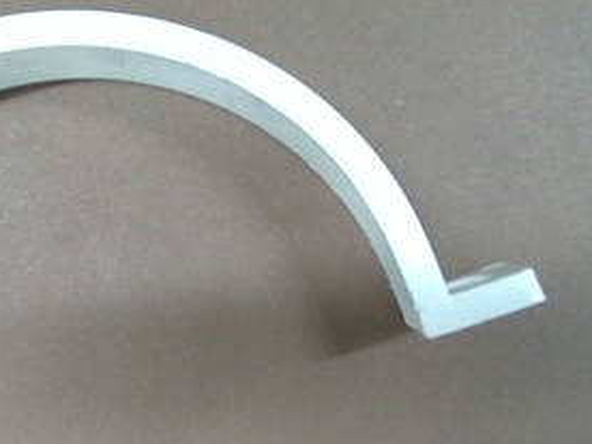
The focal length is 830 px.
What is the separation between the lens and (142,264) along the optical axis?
0.187 meters

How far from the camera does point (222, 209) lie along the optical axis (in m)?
0.191

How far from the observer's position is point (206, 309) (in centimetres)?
18.9

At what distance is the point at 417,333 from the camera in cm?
19.6

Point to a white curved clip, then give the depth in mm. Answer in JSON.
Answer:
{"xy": [16, 56], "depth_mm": 168}

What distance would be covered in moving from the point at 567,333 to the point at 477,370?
23 millimetres

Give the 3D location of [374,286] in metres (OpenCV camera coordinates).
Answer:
(0.017, 0.015, 0.195)

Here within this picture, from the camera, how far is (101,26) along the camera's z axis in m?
0.167

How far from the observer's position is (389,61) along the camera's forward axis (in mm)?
201

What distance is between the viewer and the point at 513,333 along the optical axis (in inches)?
7.87

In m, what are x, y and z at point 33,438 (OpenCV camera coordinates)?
(-0.060, 0.049, 0.179)

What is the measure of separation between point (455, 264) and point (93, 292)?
0.274 ft

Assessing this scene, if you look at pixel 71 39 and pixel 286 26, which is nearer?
pixel 71 39

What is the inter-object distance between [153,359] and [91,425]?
0.069ft

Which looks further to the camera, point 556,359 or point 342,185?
point 556,359

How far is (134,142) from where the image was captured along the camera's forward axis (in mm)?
189

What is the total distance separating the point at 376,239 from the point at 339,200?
0.054 ft
